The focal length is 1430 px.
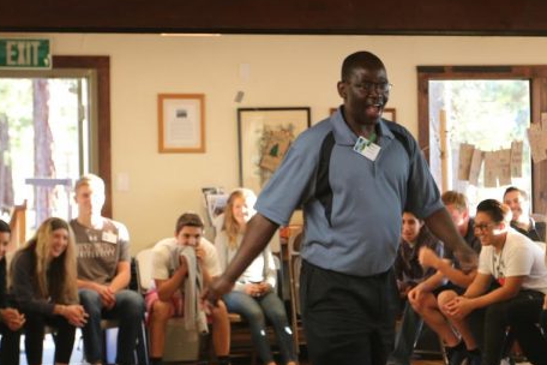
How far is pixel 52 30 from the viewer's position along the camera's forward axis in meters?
6.42

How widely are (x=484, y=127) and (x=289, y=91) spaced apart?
1.68 m

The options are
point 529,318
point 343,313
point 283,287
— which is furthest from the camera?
point 283,287

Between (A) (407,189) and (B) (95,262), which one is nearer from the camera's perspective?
(A) (407,189)

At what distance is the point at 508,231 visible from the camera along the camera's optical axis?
8.33 meters

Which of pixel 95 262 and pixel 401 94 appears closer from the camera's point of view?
pixel 95 262

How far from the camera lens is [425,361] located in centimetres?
987

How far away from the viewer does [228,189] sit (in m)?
10.7

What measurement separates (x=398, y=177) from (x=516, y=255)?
3689 mm

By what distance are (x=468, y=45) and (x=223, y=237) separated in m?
3.01

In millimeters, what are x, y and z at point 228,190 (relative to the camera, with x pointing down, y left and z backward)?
(58, 333, -10651)

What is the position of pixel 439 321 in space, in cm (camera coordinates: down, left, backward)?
(87, -104, -887)

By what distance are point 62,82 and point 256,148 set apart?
4.89 feet

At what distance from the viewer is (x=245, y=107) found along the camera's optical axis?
1070 cm

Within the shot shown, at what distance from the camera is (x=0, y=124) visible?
1044 cm

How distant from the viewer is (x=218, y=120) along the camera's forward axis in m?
10.7

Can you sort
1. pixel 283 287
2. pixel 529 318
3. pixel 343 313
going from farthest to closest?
pixel 283 287
pixel 529 318
pixel 343 313

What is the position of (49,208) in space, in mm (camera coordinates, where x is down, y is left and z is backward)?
(189, 1630, -10521)

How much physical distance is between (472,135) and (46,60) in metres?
3.38

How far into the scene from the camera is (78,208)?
30.0 feet

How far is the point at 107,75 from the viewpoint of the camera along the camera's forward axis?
10511mm

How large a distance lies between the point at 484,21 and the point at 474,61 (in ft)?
14.4
